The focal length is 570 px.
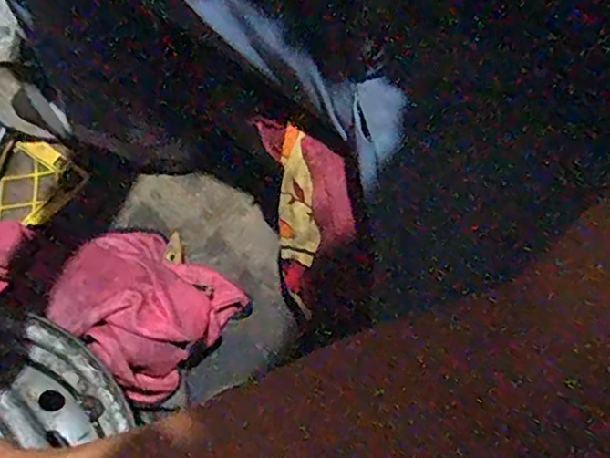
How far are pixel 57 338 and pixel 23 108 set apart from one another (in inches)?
14.30

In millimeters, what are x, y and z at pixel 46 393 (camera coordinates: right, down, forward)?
(-232, 147, 520)

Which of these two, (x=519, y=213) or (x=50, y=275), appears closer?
(x=519, y=213)

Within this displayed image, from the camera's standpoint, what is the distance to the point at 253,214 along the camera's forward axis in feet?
2.416

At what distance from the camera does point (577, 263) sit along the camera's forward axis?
0.329 meters

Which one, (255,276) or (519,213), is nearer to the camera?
(519,213)

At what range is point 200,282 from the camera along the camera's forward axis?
2.109 feet

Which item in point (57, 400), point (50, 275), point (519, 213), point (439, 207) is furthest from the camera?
point (50, 275)

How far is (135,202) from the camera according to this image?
0.737 m

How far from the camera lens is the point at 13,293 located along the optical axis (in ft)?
2.015

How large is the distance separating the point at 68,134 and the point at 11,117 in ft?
0.237

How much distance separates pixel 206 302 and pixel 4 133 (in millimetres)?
367

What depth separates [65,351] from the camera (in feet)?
1.700

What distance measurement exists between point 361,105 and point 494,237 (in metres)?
0.141

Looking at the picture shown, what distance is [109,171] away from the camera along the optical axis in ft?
2.479

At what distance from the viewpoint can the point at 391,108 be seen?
41.4cm

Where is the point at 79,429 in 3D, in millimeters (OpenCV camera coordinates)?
(-199, 176, 511)

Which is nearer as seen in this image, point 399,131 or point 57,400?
point 399,131

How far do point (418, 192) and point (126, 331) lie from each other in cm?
33.4

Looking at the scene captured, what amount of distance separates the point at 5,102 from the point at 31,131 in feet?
0.150

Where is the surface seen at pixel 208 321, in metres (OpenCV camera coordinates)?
(-0.102, 0.097, 0.608)

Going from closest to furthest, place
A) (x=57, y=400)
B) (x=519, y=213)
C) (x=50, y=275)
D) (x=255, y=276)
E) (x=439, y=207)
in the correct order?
(x=519, y=213)
(x=439, y=207)
(x=57, y=400)
(x=50, y=275)
(x=255, y=276)

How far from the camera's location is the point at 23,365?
0.531m
